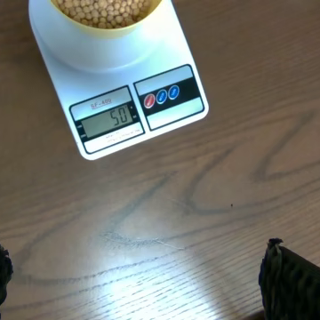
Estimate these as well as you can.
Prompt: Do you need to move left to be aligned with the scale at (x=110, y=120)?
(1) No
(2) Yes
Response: 2

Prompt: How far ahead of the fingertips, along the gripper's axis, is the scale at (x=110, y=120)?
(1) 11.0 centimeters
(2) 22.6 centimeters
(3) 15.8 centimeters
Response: 2

